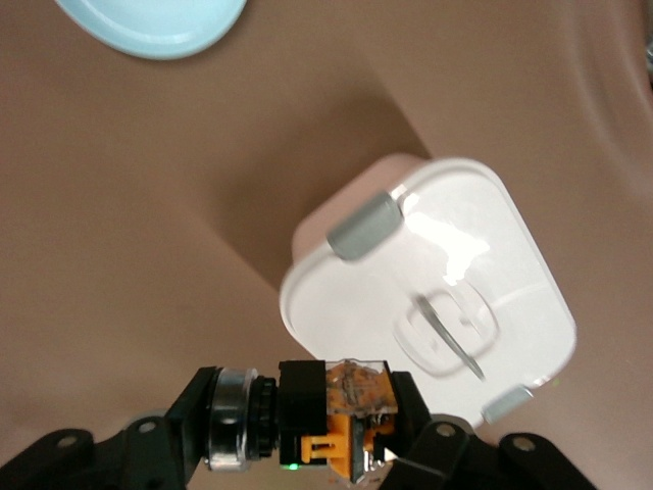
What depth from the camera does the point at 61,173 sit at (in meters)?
0.412

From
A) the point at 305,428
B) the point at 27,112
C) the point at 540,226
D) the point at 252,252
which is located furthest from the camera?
the point at 540,226

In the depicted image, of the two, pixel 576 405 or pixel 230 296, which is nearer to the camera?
pixel 230 296

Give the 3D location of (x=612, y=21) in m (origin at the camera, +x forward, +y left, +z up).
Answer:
(0.453, -0.326, 0.262)

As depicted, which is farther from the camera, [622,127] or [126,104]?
[622,127]

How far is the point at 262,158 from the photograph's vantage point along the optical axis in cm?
44.6

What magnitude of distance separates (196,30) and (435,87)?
259mm

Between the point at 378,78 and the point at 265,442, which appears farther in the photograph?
the point at 378,78

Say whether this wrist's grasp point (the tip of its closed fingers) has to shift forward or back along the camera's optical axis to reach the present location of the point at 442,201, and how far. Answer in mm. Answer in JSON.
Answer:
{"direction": "forward", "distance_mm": 173}

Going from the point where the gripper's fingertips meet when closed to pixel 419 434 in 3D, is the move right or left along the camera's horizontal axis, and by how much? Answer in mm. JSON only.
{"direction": "right", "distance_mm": 36}

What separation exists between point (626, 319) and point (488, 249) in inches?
20.12

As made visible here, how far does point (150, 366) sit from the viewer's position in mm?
542

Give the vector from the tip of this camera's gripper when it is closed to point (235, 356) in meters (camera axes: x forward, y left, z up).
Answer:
(0.399, 0.125, -0.091)

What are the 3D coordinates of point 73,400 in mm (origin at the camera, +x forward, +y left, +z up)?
(540, 353, -209)

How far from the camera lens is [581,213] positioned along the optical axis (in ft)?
1.858

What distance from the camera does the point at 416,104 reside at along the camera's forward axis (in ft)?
1.484

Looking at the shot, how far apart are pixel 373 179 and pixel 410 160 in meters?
0.045

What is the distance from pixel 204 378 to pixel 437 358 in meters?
0.329

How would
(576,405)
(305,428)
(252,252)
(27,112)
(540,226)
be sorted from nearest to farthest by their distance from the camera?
(305,428), (27,112), (252,252), (540,226), (576,405)

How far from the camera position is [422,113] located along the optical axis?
45.9 centimetres

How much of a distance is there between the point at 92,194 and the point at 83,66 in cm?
12.8

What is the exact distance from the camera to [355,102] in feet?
1.439

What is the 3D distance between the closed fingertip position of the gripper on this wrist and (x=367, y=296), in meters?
0.209

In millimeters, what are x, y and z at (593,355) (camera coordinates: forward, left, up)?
(719, -484, -195)

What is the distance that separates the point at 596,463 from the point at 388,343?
83.8 cm

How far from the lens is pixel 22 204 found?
1.372 ft

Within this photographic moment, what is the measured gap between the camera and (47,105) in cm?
38.3
